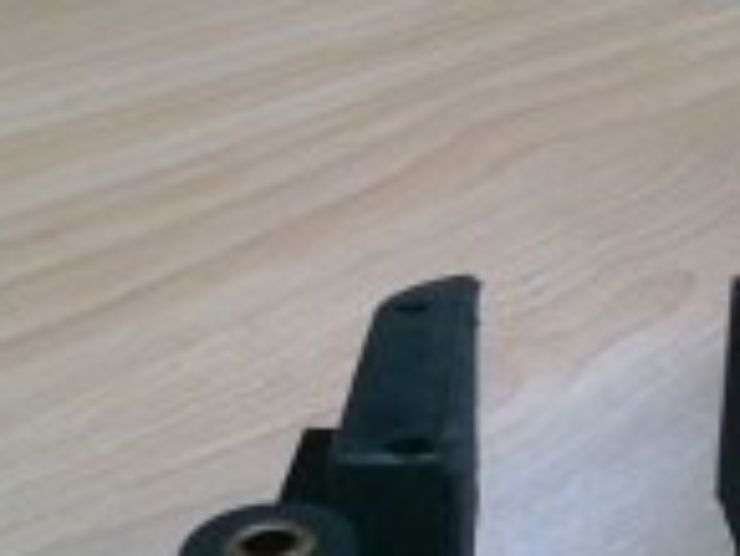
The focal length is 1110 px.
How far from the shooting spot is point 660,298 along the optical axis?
0.24m

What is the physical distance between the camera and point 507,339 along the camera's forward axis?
0.23 metres

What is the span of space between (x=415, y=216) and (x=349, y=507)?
7.07 inches

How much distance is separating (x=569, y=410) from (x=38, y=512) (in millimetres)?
101

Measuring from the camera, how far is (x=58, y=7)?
0.938ft

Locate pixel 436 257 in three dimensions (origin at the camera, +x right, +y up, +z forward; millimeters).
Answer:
(15, 4, 246)

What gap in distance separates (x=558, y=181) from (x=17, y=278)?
123mm

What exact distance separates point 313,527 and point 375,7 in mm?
245

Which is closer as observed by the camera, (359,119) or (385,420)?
(385,420)

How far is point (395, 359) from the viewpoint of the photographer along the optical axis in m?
0.09

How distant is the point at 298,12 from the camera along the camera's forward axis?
0.972 ft

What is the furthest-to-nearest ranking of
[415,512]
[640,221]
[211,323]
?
[640,221] > [211,323] > [415,512]

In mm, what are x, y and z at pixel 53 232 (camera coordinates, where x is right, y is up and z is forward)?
(-65, 9, 240)

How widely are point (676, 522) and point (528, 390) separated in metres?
0.04

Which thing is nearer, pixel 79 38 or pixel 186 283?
pixel 186 283

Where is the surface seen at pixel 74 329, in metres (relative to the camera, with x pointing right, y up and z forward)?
(-0.057, -0.010, 0.224)

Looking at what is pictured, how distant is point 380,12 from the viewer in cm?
30.0

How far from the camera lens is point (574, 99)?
285mm

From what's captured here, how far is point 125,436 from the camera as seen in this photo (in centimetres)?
21.0

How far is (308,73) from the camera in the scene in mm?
281

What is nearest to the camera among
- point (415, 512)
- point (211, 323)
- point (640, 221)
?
point (415, 512)

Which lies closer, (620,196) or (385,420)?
(385,420)

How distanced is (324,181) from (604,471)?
9.3 cm
